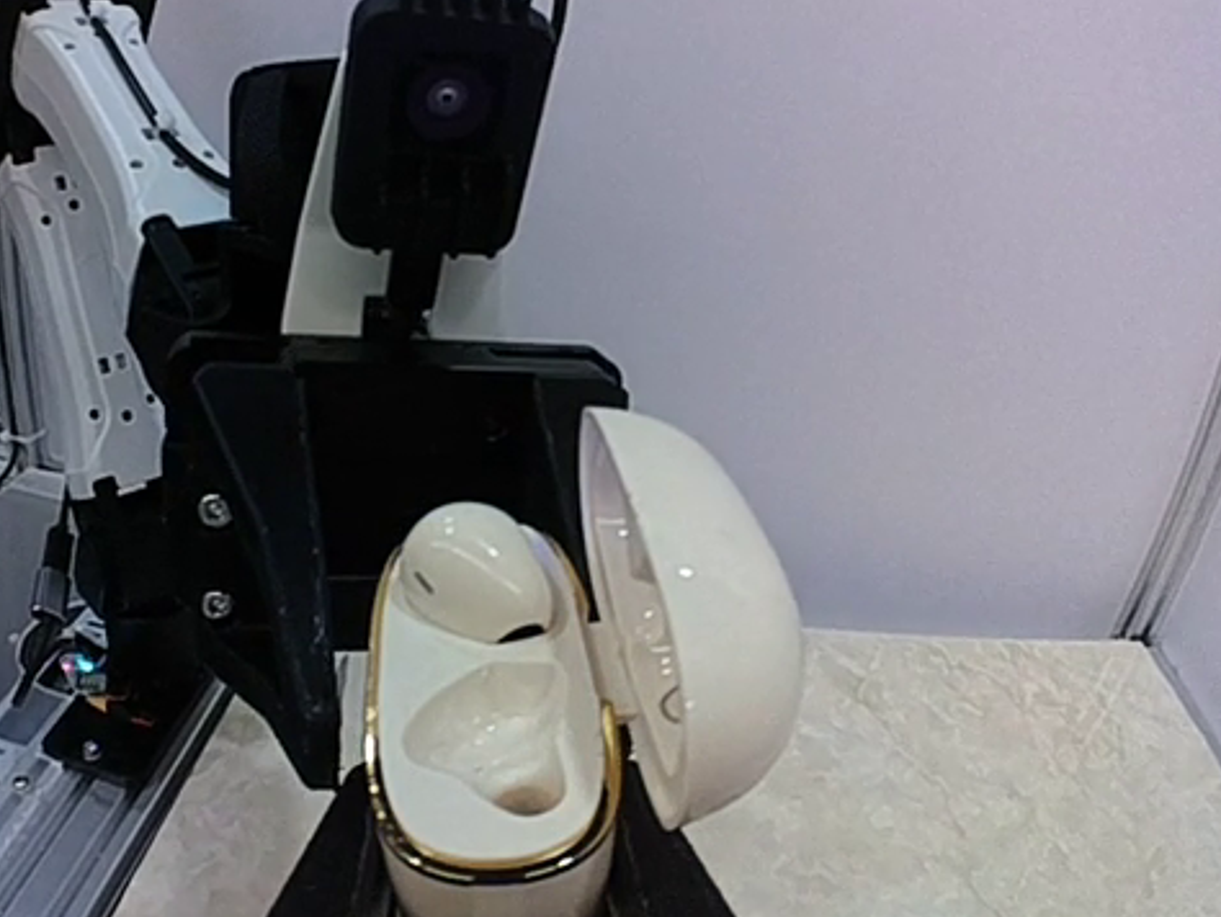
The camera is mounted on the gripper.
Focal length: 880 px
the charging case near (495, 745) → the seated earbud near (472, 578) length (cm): 2
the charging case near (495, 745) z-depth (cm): 7
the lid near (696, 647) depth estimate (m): 0.07
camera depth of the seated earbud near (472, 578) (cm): 8
